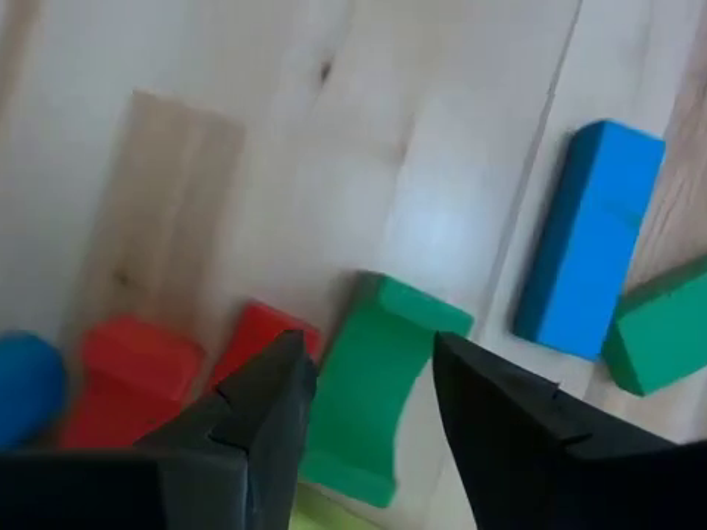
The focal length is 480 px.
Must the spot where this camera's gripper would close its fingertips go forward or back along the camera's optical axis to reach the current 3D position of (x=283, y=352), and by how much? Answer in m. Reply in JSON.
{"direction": "back", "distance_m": 0.020}

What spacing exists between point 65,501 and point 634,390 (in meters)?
0.175

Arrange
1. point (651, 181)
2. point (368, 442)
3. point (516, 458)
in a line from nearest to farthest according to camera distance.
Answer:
point (516, 458) < point (368, 442) < point (651, 181)

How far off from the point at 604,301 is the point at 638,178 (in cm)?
4.1

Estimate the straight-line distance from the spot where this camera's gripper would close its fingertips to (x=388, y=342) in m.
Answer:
0.028

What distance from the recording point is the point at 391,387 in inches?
5.39

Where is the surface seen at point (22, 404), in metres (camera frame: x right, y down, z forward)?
(-0.088, 0.037, 0.121)

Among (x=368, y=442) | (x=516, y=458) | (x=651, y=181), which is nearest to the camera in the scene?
(x=516, y=458)

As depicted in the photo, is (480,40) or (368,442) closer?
(368,442)

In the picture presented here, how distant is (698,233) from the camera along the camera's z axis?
0.579 ft

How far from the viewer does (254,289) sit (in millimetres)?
153

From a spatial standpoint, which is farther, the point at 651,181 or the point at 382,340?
the point at 651,181

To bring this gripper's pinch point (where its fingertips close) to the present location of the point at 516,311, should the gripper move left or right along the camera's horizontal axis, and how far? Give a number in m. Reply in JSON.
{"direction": "right", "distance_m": 0.051}

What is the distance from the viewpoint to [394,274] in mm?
160

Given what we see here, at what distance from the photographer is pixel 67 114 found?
14.2 centimetres

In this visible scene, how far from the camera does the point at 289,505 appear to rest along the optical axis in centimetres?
8.3

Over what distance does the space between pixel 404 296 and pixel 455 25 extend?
0.313 ft

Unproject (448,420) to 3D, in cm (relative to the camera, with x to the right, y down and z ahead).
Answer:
(1.9, 3.1, 9.5)

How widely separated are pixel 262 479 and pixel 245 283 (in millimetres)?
96

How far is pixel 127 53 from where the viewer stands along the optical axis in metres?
0.145

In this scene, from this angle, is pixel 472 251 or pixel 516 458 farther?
pixel 472 251

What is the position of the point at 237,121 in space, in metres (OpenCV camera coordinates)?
(-0.037, -0.046, 0.151)

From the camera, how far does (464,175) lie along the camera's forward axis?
0.163 metres

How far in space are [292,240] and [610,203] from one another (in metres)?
0.103

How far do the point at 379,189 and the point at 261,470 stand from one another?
11.2cm

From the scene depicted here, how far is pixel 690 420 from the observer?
7.00 inches

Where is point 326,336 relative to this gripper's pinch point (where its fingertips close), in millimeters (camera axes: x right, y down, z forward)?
(-14, 4, 47)
